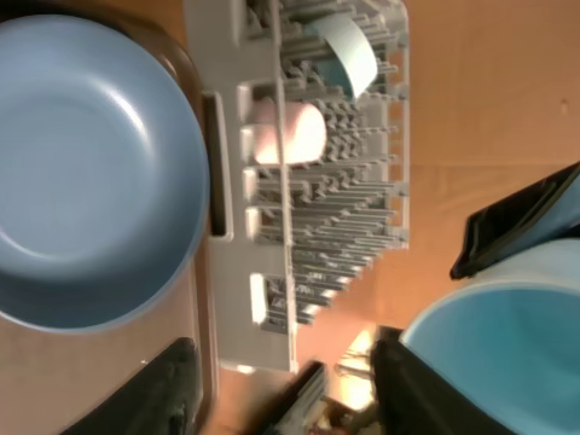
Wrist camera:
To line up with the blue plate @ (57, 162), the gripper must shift left.
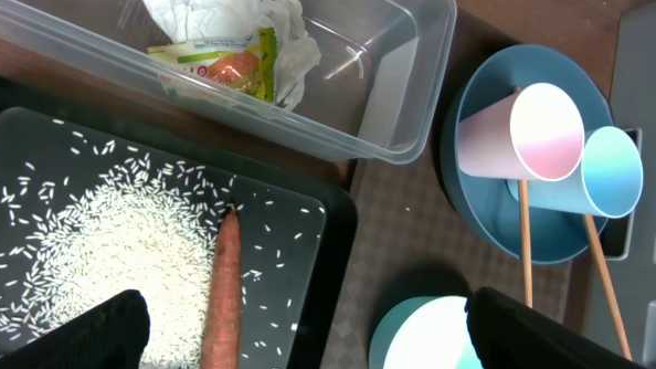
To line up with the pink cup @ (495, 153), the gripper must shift right.
